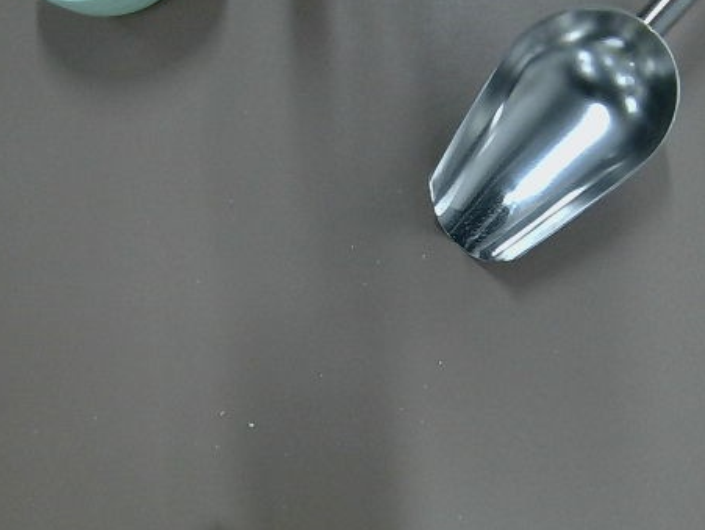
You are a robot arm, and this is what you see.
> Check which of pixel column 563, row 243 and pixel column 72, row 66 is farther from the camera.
pixel column 72, row 66
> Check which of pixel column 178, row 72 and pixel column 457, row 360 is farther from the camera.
pixel column 178, row 72
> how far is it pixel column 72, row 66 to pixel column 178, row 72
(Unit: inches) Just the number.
3.0
